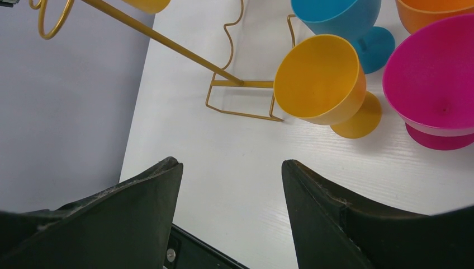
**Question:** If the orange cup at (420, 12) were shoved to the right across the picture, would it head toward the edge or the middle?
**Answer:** the edge

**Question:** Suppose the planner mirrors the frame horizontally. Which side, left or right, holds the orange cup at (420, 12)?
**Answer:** left

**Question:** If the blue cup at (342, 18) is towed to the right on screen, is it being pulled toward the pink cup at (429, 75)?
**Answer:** yes

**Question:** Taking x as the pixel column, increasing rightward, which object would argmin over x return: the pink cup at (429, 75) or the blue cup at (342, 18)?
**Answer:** the blue cup

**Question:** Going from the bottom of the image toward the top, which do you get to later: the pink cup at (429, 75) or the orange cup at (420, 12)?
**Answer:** the orange cup

